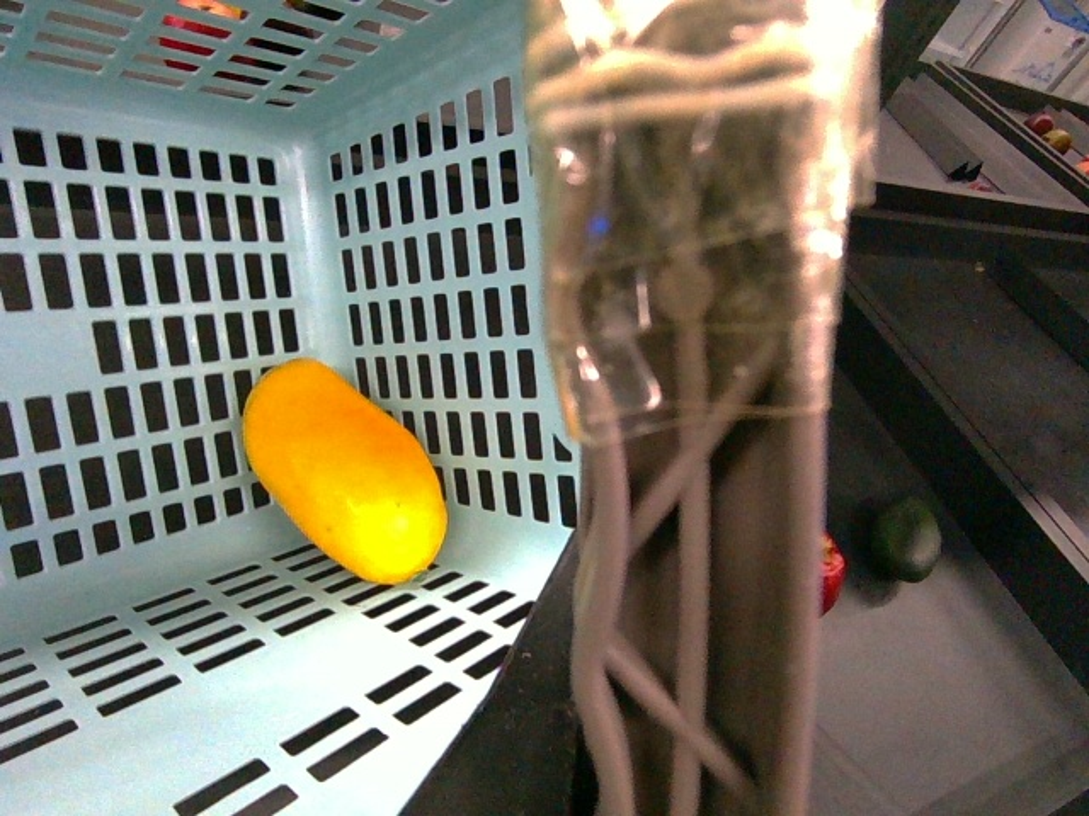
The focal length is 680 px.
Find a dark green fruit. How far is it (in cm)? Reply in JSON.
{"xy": [906, 544], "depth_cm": 68.3}
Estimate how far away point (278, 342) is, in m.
0.324
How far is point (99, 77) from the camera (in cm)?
24.6
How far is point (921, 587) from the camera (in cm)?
70.7
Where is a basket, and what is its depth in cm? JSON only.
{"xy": [247, 186], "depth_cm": 30.7}
